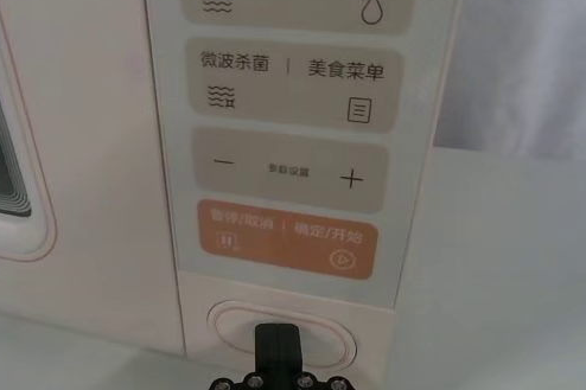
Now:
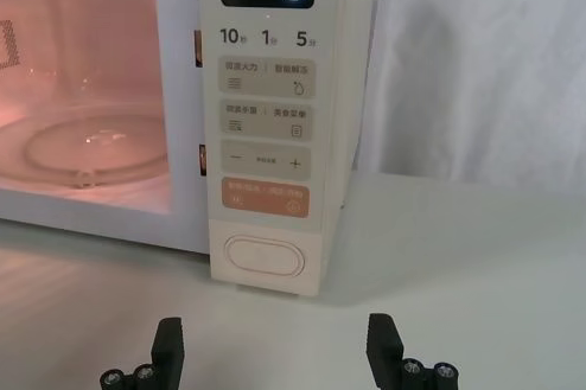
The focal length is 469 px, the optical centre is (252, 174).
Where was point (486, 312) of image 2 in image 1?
out of view
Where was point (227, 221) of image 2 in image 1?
[210, 275]
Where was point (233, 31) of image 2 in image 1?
out of view
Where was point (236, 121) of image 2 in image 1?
[224, 88]
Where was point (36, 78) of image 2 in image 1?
out of view
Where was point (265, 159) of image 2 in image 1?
[286, 168]
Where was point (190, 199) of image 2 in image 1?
[141, 236]
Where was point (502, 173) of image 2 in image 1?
out of view
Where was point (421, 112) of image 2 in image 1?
[486, 61]
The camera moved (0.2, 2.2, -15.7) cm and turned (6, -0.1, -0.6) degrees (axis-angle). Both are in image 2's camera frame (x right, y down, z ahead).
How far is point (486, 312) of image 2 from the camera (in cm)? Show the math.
In image 1: out of view, so can't triangulate
Estimated depth ≈ 33.7 cm
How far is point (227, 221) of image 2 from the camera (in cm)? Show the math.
In image 1: (210, 275)
Lens distortion: small
Without the rotation = (210, 275) rotated by (-6, 0.1, 0.6) degrees = (208, 327)
Disparity in y = 327 - 221 = 106 px
Pixels from centre = 327 - 174 = 153 px
Depth = (focal length · move down - pixels from centre · move ahead) / disparity = (469 · 2.2 - 153 · (-15.7)) / 106 = (1031.8 - (-2402.1)) / 106 = 3433.9 / 106 = 32.4 cm
